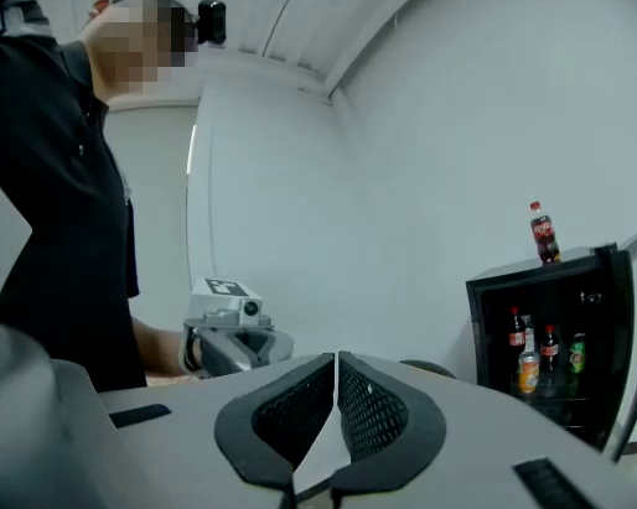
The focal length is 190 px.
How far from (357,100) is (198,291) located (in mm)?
1641

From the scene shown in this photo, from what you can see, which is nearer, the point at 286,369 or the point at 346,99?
the point at 286,369

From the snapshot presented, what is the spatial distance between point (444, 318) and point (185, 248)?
137.8 cm

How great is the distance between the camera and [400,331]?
3.296ft

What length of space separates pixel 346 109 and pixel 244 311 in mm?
1641

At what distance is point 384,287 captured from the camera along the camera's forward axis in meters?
1.094

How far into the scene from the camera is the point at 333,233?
1047mm

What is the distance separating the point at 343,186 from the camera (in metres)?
1.176

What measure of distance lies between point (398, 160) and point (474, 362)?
118.7cm

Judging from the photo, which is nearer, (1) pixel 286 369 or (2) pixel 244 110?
(1) pixel 286 369

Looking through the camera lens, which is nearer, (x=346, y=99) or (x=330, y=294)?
(x=330, y=294)

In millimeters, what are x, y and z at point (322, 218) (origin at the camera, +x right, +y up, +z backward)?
(24, 202, -1043)

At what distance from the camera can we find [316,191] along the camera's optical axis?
1.074 meters

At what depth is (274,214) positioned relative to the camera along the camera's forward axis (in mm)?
924

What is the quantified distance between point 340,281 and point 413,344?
1.942ft

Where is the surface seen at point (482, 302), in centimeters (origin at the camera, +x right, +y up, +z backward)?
(43.6, -12.6, -38.7)

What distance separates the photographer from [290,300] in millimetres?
848

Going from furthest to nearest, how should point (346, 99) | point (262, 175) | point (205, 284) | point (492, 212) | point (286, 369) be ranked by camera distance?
point (346, 99) > point (262, 175) > point (492, 212) > point (205, 284) > point (286, 369)

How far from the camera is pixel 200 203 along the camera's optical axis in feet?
2.554

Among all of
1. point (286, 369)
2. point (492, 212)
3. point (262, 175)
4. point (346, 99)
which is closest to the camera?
point (286, 369)

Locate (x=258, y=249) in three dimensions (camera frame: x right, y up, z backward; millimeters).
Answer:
(-277, 24, -846)

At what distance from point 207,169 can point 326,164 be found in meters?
0.713

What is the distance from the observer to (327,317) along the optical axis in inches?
35.24
